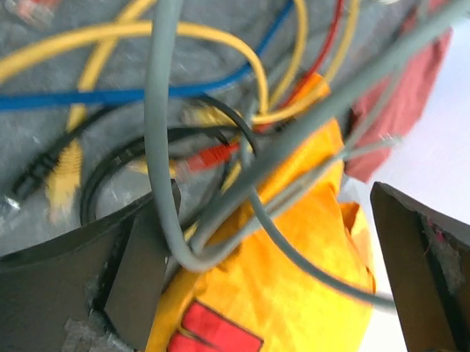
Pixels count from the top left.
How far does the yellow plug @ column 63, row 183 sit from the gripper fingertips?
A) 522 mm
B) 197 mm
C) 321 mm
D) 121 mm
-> D
